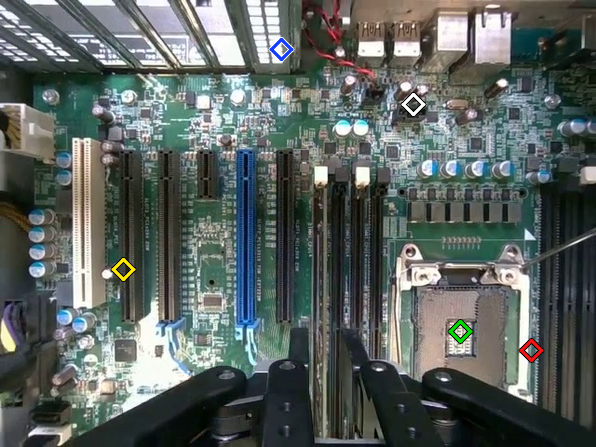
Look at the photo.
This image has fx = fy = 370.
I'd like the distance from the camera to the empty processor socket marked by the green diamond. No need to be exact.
8 in
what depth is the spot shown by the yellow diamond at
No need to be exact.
7 in
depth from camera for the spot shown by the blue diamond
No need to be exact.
7 in
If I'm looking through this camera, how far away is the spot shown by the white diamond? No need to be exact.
8 in
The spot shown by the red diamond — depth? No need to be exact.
8 in
